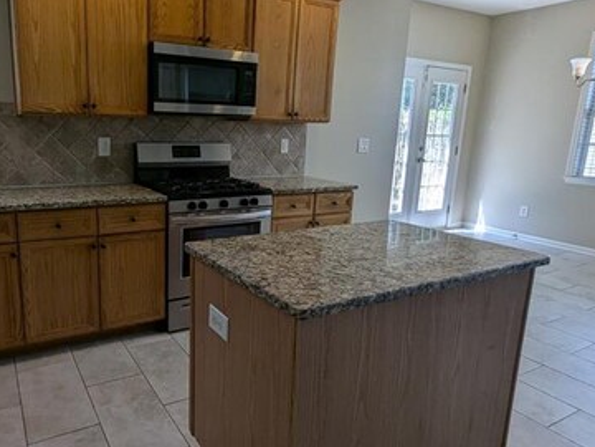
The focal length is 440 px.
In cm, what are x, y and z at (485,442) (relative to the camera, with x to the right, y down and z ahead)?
(68, 83, 189)

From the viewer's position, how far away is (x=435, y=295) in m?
1.49

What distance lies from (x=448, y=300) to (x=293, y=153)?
2.49 m

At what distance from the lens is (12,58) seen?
235 centimetres

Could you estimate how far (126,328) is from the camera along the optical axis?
2.70m

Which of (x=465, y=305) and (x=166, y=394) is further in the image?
(x=166, y=394)

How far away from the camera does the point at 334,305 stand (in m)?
1.18

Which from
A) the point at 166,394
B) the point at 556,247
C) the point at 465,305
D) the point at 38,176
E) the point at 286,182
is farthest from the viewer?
the point at 556,247

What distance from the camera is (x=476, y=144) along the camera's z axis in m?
6.56

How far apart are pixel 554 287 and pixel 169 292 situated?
11.3ft

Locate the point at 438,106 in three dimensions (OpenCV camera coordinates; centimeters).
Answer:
(167, -145, 598)

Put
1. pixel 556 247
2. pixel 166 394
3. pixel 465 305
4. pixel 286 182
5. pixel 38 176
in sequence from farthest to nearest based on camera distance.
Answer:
pixel 556 247 → pixel 286 182 → pixel 38 176 → pixel 166 394 → pixel 465 305

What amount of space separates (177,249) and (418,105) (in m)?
4.05

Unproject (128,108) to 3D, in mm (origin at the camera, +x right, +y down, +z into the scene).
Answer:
(-1062, -718, 2611)

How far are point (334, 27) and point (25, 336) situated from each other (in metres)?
3.00

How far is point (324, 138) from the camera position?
400 centimetres

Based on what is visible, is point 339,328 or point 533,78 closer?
point 339,328

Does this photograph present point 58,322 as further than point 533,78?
No

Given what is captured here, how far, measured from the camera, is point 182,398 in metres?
2.17

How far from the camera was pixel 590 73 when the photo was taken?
549 cm

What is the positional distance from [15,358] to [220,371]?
1.58 meters

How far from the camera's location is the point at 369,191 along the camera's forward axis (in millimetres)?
4422

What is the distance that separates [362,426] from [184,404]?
1062mm
